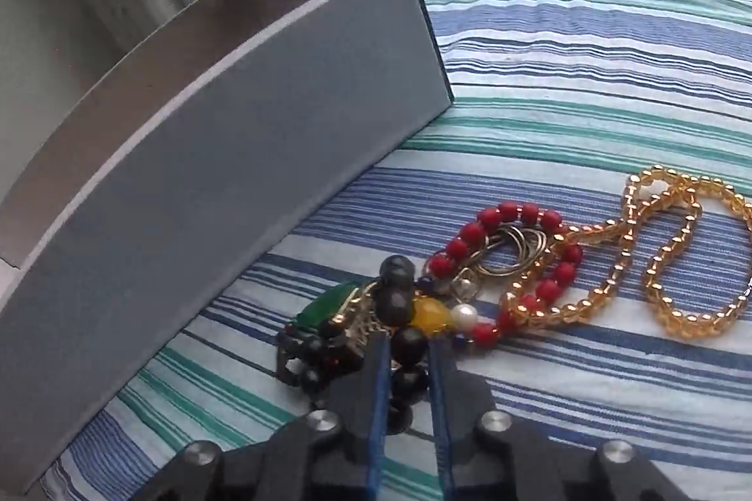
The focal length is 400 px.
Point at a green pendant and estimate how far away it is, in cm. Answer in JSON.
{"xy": [323, 308], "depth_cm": 17.7}
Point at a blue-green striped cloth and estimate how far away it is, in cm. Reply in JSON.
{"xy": [591, 65], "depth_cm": 23.0}
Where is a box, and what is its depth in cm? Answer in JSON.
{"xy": [284, 82], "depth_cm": 17.0}
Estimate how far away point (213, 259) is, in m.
0.20
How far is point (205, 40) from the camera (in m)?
0.37
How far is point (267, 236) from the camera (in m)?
0.21
